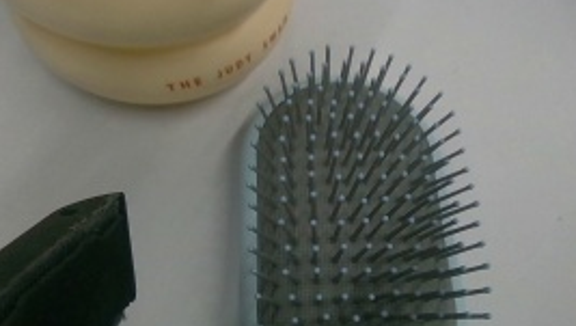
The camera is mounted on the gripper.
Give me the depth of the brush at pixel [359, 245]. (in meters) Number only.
0.139
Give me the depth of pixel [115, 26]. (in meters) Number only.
0.134
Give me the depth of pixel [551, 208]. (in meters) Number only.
0.177
